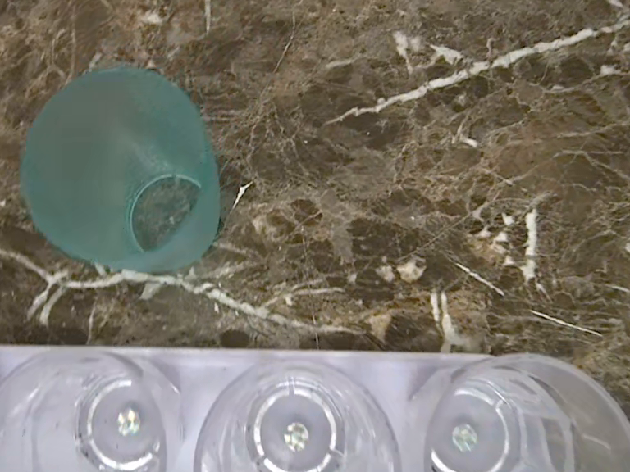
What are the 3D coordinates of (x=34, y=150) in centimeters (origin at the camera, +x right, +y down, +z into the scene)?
(-11.8, -3.4, 21.9)

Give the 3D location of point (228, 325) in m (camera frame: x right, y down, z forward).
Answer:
(-0.052, 0.049, 0.323)

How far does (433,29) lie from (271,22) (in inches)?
4.06

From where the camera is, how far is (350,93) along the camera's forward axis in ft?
1.147

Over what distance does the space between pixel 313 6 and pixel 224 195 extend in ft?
0.431

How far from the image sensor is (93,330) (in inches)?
12.55

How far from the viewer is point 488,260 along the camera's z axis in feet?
1.104

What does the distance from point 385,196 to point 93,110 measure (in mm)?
181

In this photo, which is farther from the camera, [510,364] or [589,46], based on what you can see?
[589,46]

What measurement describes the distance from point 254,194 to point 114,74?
0.128 meters

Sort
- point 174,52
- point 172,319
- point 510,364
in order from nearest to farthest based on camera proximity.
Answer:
point 510,364
point 172,319
point 174,52

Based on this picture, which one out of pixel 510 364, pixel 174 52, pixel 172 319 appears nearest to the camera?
pixel 510 364

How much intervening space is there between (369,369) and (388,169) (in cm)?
11.2

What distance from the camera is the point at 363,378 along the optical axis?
317 millimetres

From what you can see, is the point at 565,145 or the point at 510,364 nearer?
the point at 510,364

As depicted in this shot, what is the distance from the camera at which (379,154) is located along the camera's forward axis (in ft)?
1.129

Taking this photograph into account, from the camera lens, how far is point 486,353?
32.8 centimetres

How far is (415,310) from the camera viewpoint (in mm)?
330

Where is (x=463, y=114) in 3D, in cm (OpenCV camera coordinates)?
(8.9, -7.1, 35.1)

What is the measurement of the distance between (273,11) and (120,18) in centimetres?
10.2

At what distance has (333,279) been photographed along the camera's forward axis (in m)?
0.331

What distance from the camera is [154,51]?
349 mm

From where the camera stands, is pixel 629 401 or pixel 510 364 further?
pixel 629 401
